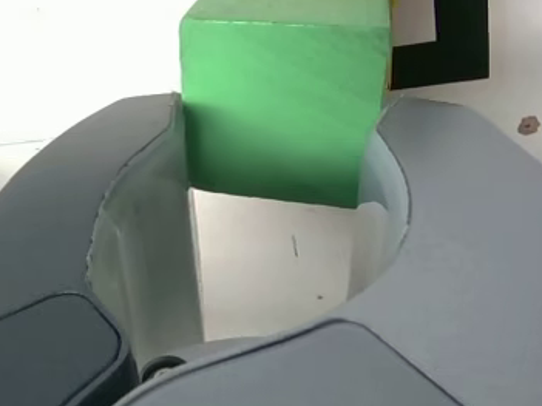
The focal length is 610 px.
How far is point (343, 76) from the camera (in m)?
0.104
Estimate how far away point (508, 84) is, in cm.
23.0
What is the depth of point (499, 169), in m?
0.083
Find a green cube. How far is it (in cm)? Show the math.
Pixel: (286, 48)
Edges: (182, 84), (383, 90)
Apparent size = √((383 − 182)² + (90 − 84)²) = 201 px
Actual size ≈ 3.6 cm
Distance from the camera = focal length × actual size / apparent size = 610 × 3.6 / 201 = 10.9 cm
